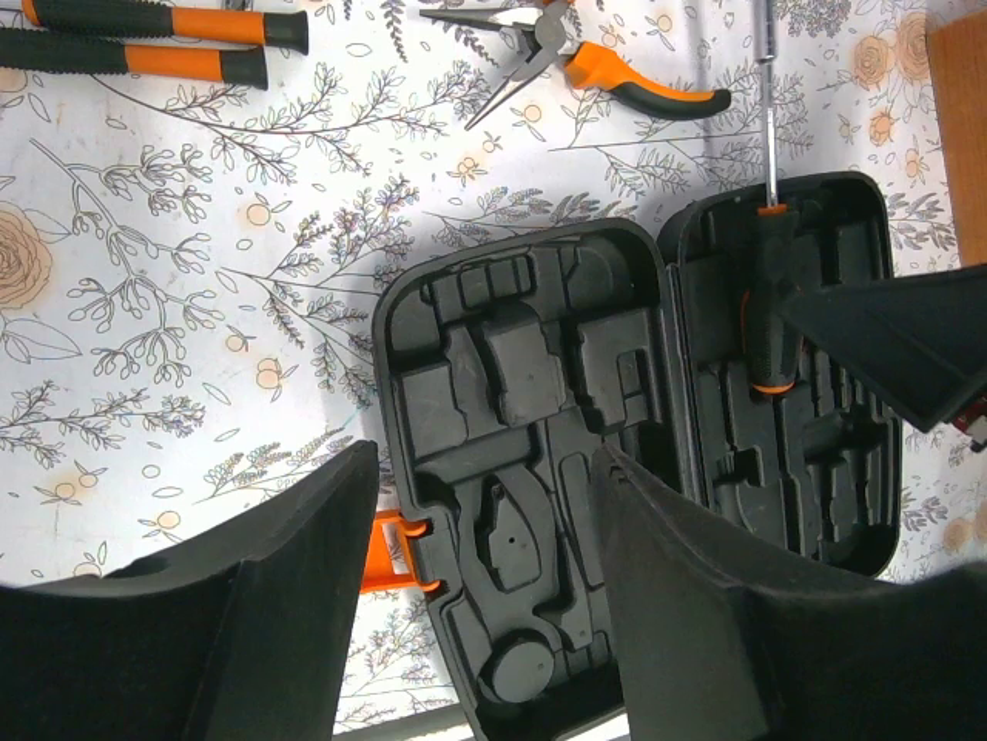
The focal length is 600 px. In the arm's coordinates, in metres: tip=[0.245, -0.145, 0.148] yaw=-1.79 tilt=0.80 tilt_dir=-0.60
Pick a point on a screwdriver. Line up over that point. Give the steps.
Screwdriver: pixel (773, 346)
Where the gripper would land: (392, 386)
Error right in the image ≈ 0.196 m
Error up in the image ≈ 0.012 m
Image right, in the arm's axes = (cos(yaw), sin(yaw)) = (cos(-1.79), sin(-1.79)) = (-0.217, -0.976)
Image up, in the arm's axes = (-sin(yaw), cos(yaw)) = (0.976, -0.217)
Move = error right · image right + error up · image up = 0.196 · (-0.217, -0.976) + 0.012 · (0.976, -0.217) = (-0.031, -0.194) m
New position = tip + move = (0.245, -0.145) + (-0.031, -0.194) = (0.214, -0.339) m
Distance to move = √((-0.031)² + (-0.194)²) = 0.196 m
Already lined up (within 0.02 m)? 0.196 ≥ 0.02, so no
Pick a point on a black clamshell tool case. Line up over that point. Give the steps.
Black clamshell tool case: pixel (529, 351)
Where the gripper would land: (392, 386)
Error right in the image ≈ 0.063 m
Error up in the image ≈ 0.013 m
Image right, in the arm's axes = (cos(yaw), sin(yaw)) = (cos(-1.79), sin(-1.79)) = (-0.217, -0.976)
Image up, in the arm's axes = (-sin(yaw), cos(yaw)) = (0.976, -0.217)
Move = error right · image right + error up · image up = 0.063 · (-0.217, -0.976) + 0.013 · (0.976, -0.217) = (-0.001, -0.064) m
New position = tip + move = (0.245, -0.145) + (-0.001, -0.064) = (0.244, -0.209) m
Distance to move = √((-0.001)² + (-0.064)²) = 0.064 m
Already lined up (within 0.02 m)? 0.064 ≥ 0.02, so no
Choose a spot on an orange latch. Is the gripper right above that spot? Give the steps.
Orange latch: pixel (381, 578)
Where the gripper would land: (392, 386)
Error right in the image ≈ -0.002 m
Error up in the image ≈ -0.097 m
Image right, in the arm's axes = (cos(yaw), sin(yaw)) = (cos(-1.79), sin(-1.79)) = (-0.217, -0.976)
Image up, in the arm's axes = (-sin(yaw), cos(yaw)) = (0.976, -0.217)
Move = error right · image right + error up · image up = -0.002 · (-0.217, -0.976) + (-0.097) · (0.976, -0.217) = (-0.094, 0.023) m
New position = tip + move = (0.245, -0.145) + (-0.094, 0.023) = (0.151, -0.122) m
Distance to move = √((-0.094)² + 0.023²) = 0.097 m
Lined up (within 0.02 m)? 0.097 ≥ 0.02, so no
